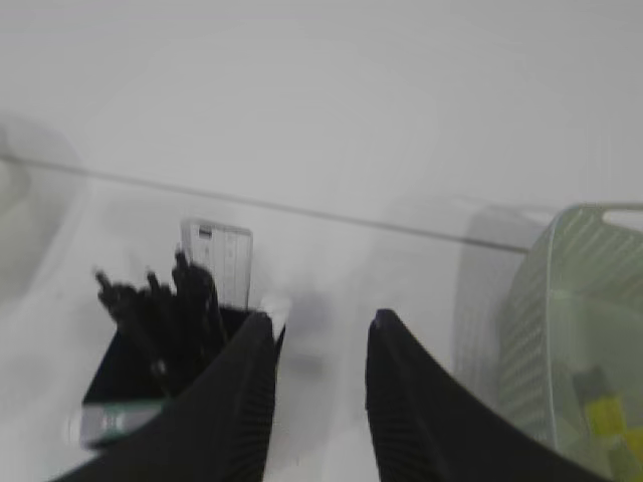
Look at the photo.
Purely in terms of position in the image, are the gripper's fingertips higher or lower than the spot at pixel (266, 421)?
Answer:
higher
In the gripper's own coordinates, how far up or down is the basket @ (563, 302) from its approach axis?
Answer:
down by 5.3 inches
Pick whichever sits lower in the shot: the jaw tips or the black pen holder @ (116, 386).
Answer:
the black pen holder @ (116, 386)
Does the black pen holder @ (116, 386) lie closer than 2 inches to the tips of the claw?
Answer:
no
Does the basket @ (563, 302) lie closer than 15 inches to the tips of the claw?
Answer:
yes
